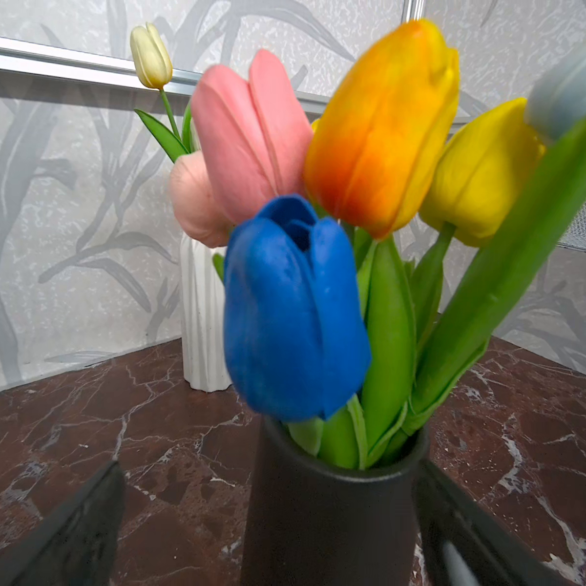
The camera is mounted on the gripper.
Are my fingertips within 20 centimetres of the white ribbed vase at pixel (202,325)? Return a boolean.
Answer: false
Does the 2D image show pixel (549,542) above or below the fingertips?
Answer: below
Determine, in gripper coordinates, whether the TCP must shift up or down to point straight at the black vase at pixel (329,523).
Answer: down
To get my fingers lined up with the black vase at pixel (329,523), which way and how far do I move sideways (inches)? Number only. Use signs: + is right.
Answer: +0.9
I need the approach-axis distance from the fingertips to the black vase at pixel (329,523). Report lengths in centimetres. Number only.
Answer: 0.9
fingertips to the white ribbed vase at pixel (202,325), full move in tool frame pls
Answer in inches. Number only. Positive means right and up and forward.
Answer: [-3.2, -5.6, +12.1]
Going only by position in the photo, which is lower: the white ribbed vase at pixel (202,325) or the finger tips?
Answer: the finger tips
